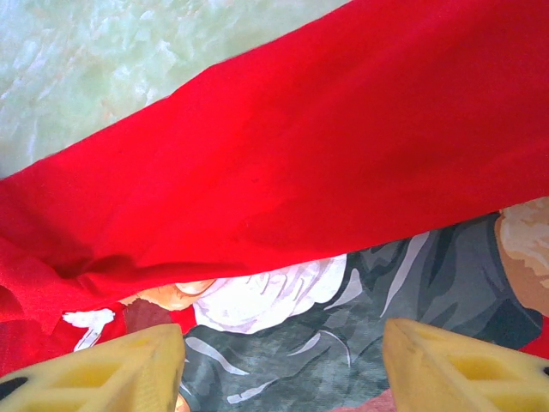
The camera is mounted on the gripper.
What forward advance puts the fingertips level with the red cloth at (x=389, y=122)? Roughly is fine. 3 in along the approach axis.
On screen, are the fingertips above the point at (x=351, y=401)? Yes.
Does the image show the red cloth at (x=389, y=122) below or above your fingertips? The red cloth at (x=389, y=122) appears above the fingertips in the image.
